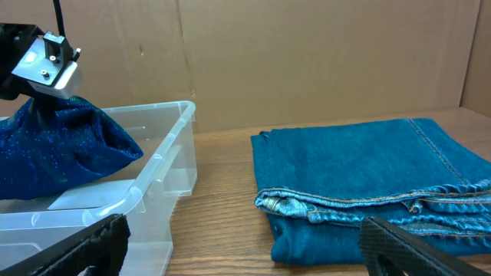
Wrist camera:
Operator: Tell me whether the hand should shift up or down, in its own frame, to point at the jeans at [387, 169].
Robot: down
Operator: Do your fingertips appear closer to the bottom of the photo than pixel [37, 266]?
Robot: No.
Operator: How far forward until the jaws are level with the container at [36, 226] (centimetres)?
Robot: 7.0
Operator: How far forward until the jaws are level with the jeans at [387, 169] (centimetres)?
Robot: 21.4
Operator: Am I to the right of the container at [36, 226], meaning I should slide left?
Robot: Yes.
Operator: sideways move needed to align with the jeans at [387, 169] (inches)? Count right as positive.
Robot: +7.6
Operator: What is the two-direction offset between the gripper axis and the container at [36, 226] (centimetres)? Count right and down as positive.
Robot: (-15.9, +7.0)
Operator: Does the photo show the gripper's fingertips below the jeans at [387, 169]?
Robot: Yes.
